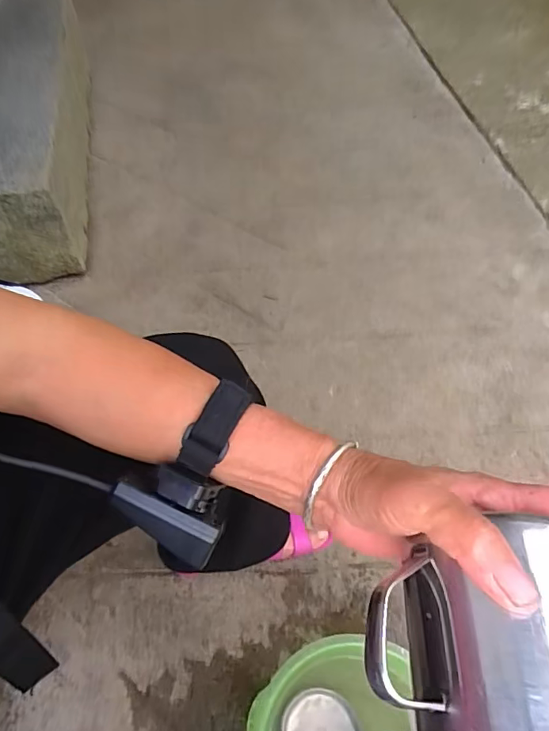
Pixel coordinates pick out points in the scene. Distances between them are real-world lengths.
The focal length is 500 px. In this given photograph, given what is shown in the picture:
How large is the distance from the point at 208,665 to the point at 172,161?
3.816ft

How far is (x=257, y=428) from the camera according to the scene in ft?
0.972

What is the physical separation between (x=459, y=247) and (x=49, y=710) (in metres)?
1.097

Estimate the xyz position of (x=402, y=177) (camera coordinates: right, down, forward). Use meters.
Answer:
(0.319, -0.476, 1.299)

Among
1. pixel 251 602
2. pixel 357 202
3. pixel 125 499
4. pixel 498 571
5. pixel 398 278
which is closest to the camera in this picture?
pixel 498 571

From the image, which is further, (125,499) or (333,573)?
(333,573)

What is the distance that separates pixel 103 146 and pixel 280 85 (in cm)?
52.2

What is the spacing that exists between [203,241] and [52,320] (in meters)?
0.889

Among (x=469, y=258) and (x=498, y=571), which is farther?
(x=469, y=258)

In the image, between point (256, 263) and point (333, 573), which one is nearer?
point (333, 573)

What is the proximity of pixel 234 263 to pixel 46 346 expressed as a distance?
840 mm

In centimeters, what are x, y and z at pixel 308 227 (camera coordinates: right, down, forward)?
(7.4, -31.8, 116.1)

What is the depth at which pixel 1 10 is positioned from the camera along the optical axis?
1.284 meters

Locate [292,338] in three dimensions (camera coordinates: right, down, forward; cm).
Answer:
(3.1, -5.0, 95.9)

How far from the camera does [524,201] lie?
1226 mm

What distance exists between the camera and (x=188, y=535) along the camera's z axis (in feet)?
0.938

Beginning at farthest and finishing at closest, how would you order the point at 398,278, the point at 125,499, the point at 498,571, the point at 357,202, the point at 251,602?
1. the point at 357,202
2. the point at 398,278
3. the point at 251,602
4. the point at 125,499
5. the point at 498,571

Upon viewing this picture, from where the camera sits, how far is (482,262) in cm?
107.6

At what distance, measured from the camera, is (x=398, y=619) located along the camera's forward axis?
691mm

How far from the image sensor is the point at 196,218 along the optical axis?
1.217 metres

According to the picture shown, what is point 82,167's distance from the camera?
1.344 meters

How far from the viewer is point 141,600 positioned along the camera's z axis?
27.40 inches

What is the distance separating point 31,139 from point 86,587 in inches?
34.69
